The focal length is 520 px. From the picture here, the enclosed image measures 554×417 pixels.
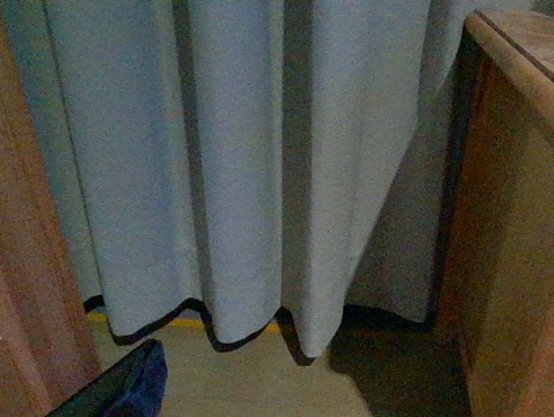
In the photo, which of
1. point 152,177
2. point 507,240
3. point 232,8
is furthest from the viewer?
point 152,177

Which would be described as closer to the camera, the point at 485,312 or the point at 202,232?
the point at 485,312

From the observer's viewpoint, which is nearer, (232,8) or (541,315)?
(541,315)

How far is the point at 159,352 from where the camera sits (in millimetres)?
98

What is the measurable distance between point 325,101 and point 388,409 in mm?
445

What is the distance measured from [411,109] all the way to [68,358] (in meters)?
0.502

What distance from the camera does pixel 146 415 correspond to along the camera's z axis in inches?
3.59

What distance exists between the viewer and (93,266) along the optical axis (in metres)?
0.864

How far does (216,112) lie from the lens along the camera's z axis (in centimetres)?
65.0

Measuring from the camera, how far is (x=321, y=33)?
591mm

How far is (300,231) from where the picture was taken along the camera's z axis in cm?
74.9

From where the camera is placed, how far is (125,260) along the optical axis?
0.793 meters

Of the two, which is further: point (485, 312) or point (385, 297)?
point (385, 297)

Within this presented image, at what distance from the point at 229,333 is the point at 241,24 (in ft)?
1.522

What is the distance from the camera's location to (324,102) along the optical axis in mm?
625

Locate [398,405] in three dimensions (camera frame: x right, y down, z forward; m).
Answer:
(0.179, 0.290, 0.737)

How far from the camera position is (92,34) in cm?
63.9

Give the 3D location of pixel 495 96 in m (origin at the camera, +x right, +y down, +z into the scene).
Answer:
(0.246, -0.126, 0.578)

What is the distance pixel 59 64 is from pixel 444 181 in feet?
1.715

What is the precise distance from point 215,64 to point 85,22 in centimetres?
15.3

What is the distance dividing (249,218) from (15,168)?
41.8 cm

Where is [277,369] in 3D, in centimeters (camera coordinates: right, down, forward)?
(0.0, 25.5, 81.7)

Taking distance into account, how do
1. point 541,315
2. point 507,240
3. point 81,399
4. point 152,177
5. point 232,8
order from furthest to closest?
point 152,177 → point 232,8 → point 507,240 → point 541,315 → point 81,399
